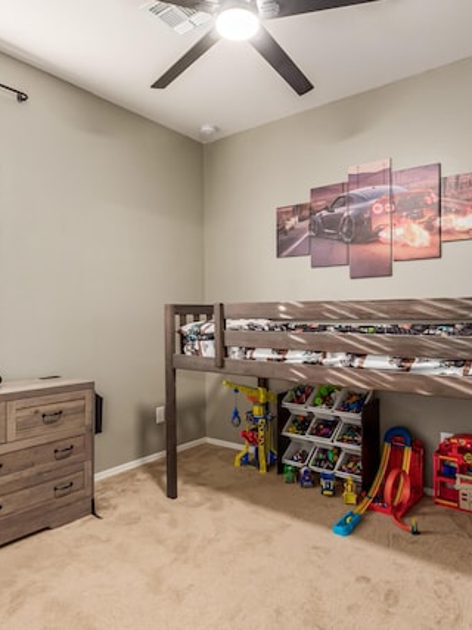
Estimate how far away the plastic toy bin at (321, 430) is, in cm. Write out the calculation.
Edge pixels: (309, 428), (337, 428)
True span: about 19.9 cm
Span in pixels = 337 - 309 = 28 px
Focal length: about 420 px
Distance = focal length * true span / span in pixels = 420 * 19.9 / 28 = 298.5 cm
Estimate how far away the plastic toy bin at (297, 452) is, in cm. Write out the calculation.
Edge pixels: (283, 454), (311, 454)
True span: about 19.5 cm
Span in pixels = 311 - 283 = 28 px
Distance = focal length * true span / span in pixels = 420 * 19.5 / 28 = 292.5 cm
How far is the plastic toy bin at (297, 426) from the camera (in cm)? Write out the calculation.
Edge pixels: (282, 432), (313, 417)
True span: about 25.0 cm
Span in pixels = sqrt((313 - 282)^2 + (432 - 417)^2) = 34 px
Distance = focal length * true span / span in pixels = 420 * 25.0 / 34 = 308.8 cm
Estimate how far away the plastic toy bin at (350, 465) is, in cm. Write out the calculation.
Edge pixels: (345, 452), (345, 478)
True span: about 17.1 cm
Span in pixels = 478 - 452 = 26 px
Distance = focal length * true span / span in pixels = 420 * 17.1 / 26 = 276.2 cm
